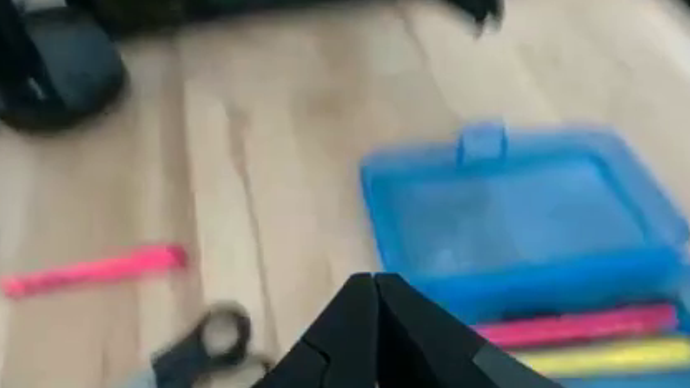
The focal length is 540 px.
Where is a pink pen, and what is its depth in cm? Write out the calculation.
Location: (160, 257)
Edges: (2, 288), (184, 253)
Span in pixels = √((184 - 2)² + (288 - 253)²) = 185 px
Actual span ≈ 13.0 cm
Distance = focal length × actual span / span in pixels = 540 × 13.0 / 185 = 37.9 cm
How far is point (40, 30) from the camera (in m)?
0.50
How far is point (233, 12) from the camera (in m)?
0.56
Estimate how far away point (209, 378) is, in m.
0.34
